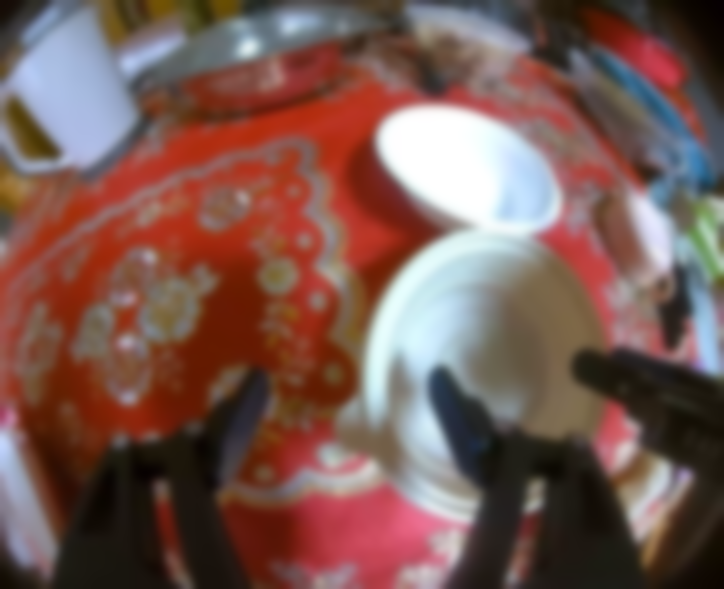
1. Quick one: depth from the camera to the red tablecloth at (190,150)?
approximately 22.5 centimetres
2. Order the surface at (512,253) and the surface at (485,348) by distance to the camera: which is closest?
the surface at (512,253)
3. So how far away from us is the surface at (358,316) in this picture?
approximately 16.5 centimetres
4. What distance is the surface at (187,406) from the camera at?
approximately 14.7 centimetres
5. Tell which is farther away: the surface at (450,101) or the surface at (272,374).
the surface at (450,101)
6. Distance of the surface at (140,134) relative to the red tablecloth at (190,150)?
approximately 13.4 centimetres
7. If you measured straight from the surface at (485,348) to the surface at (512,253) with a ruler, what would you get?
approximately 5.9 centimetres
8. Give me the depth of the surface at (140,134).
approximately 24.6 centimetres
